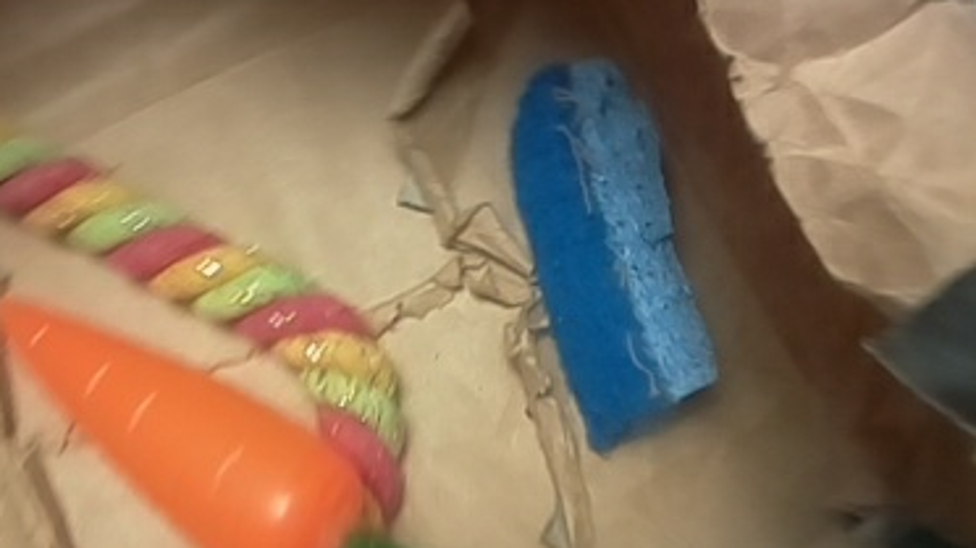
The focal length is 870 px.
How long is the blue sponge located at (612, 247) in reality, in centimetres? About 7.3 cm.
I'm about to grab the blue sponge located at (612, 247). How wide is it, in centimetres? Close to 2.7 cm.
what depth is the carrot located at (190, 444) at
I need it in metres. Its depth is about 0.170 m.
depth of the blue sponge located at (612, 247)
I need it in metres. Depth: 0.163 m.
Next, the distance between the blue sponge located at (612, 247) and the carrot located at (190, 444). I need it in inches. approx 3.5 in
